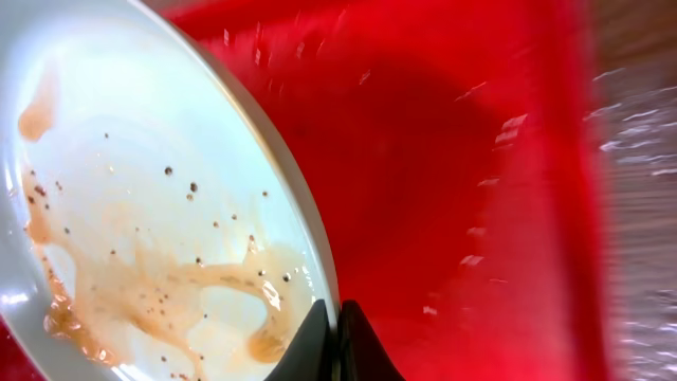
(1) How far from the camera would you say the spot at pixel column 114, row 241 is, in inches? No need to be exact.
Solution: 4 in
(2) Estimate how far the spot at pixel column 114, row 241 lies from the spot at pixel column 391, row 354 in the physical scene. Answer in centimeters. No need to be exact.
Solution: 15 cm
